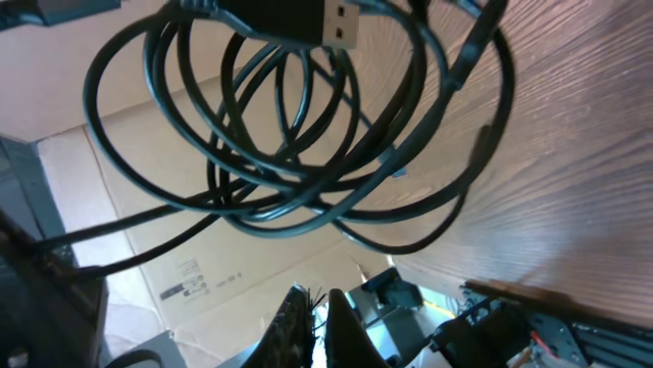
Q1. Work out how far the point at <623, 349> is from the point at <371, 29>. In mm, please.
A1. 540

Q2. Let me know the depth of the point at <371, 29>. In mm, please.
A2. 554

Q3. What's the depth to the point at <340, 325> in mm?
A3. 70

